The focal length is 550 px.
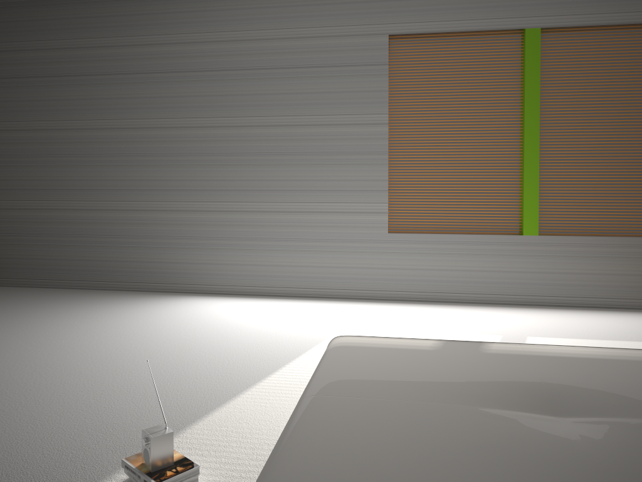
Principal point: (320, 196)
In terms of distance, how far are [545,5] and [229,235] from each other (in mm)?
3764

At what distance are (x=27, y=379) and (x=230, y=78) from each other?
3394 millimetres

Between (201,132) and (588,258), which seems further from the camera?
(201,132)

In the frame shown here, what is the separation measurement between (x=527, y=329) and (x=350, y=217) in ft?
6.35

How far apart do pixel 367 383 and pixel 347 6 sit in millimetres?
4386

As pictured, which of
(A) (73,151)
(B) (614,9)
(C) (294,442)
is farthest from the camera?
(A) (73,151)

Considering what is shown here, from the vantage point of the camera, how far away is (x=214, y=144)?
572 centimetres

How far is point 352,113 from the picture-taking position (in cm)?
547

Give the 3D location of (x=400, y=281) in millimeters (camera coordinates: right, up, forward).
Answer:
(777, -831, 5433)

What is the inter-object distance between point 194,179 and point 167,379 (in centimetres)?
279

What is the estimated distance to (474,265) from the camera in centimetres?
531

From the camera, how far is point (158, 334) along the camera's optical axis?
4262 millimetres

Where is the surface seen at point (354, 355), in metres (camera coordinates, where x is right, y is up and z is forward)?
(0.13, -0.61, 2.12)

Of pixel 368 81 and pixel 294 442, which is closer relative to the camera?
pixel 294 442

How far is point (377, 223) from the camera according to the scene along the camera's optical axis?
545 centimetres

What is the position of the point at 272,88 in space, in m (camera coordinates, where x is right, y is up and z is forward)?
(-0.49, 1.09, 5.60)

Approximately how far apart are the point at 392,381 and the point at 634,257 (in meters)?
4.16

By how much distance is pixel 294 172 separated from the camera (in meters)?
5.58

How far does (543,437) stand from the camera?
4.77 feet

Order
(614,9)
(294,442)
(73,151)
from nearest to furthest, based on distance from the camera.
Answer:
1. (294,442)
2. (614,9)
3. (73,151)

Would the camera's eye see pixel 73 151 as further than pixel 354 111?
Yes

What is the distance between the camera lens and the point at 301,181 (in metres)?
5.57

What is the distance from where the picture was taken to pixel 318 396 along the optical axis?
5.64ft
